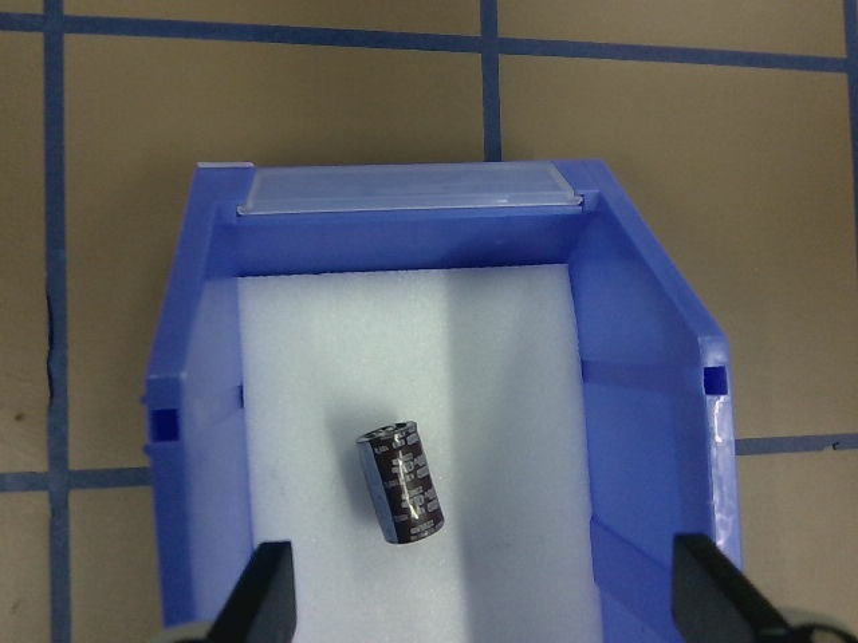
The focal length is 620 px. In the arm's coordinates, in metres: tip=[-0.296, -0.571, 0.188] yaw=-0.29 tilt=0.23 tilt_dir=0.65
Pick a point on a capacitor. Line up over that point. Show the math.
Capacitor: pixel (394, 465)
Going straight down, the gripper lands at: (420, 474)
Gap right in the picture ≈ -0.012 m
Gap up in the picture ≈ 0.005 m
Picture right, in the arm's axes = (cos(yaw), sin(yaw)) = (cos(-0.29), sin(-0.29)) = (0.958, -0.286)
Picture up, in the arm's axes = (-sin(yaw), cos(yaw)) = (0.286, 0.958)
Move = gap right × picture right + gap up × picture up = -0.012 × (0.958, -0.286) + 0.005 × (0.286, 0.958) = (-0.010, 0.008) m
Goal = tip + move = (-0.296, -0.571) + (-0.010, 0.008) = (-0.306, -0.563) m
Distance to move = √((-0.010)² + 0.008²) = 0.013 m
Lined up to begin with (within 0.02 m)? 0.013 < 0.02, so yes
